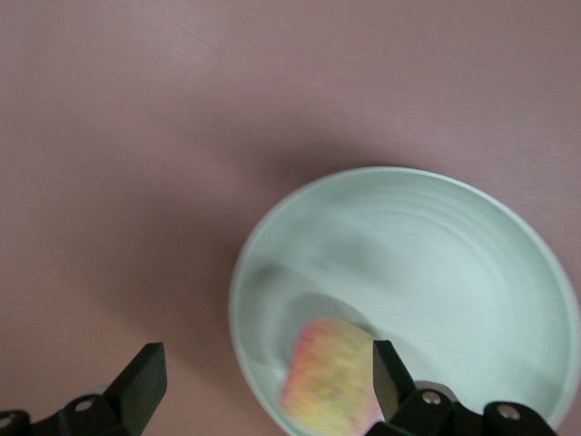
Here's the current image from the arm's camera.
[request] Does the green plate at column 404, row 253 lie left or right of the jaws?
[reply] Right, no doubt.
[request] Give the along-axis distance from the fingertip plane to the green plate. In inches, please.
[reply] 3.4 inches ahead.
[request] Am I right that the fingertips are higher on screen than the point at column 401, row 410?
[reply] Yes.
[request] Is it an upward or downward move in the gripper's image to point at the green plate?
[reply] Up, in its own frame.
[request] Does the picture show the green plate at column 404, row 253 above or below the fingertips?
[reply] The green plate at column 404, row 253 appears above the fingertips in the picture.
